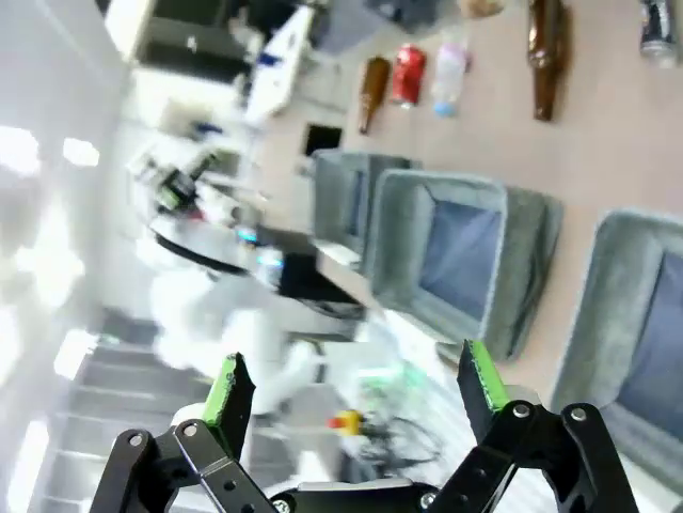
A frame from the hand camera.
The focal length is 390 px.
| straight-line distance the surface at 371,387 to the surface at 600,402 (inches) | 25.5 |
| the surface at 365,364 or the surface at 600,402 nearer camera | surface at 600,402 |
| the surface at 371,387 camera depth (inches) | 35.6 |
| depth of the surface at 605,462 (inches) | 2.8 |
